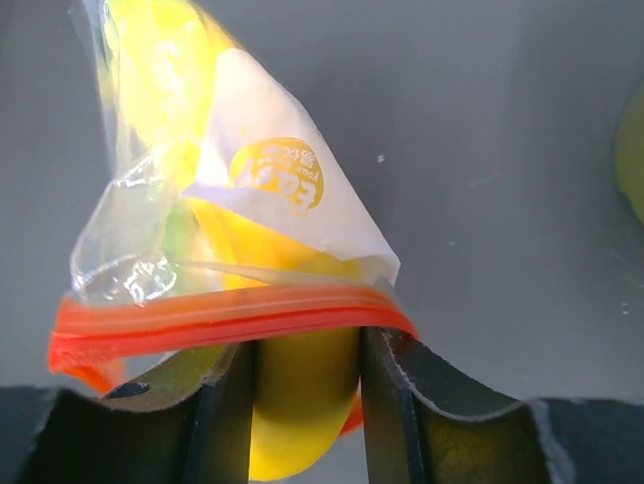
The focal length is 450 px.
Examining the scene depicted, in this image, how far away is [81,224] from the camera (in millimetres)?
389

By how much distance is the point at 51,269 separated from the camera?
0.39m

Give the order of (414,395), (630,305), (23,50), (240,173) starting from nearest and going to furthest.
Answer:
(414,395) → (240,173) → (630,305) → (23,50)

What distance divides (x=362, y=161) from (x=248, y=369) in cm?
23.9

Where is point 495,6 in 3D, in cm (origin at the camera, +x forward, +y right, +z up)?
(31.0, 12.2, 16.6)

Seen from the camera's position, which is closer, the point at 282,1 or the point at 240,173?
the point at 240,173

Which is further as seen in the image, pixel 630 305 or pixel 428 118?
pixel 428 118

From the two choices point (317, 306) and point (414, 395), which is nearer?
point (414, 395)

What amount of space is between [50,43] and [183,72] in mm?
365

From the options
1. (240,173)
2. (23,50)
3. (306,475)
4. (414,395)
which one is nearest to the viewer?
(414,395)

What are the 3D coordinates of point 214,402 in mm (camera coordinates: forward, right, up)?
(71, -17, -26)

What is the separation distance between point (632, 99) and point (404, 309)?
198 mm

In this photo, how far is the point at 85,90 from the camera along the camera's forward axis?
1.317 feet

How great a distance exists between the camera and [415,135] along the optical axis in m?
0.32

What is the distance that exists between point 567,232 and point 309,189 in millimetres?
215

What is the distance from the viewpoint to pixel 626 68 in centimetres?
28.3

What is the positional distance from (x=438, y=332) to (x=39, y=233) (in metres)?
0.36

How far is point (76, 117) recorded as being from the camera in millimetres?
401

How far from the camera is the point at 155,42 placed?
0.15 m

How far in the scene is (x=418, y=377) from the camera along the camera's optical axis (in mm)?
80

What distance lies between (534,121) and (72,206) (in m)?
0.38

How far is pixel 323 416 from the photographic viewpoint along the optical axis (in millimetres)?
130

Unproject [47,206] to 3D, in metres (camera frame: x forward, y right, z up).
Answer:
(0.400, -0.249, 0.032)
